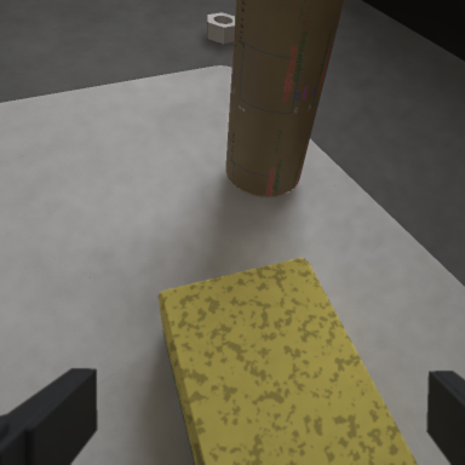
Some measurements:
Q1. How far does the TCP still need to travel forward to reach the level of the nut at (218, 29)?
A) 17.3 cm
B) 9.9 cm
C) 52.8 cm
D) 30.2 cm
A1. D)

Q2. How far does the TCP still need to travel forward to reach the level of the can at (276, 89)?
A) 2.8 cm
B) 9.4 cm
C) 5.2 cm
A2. B)

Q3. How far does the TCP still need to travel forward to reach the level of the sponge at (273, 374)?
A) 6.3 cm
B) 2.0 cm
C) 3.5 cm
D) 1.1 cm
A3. C)

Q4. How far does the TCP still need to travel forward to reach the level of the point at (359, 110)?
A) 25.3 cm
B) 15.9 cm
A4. A)

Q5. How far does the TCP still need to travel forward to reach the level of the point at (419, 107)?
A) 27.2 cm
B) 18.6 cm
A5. A)

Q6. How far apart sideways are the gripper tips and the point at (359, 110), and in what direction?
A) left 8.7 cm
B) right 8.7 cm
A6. B)

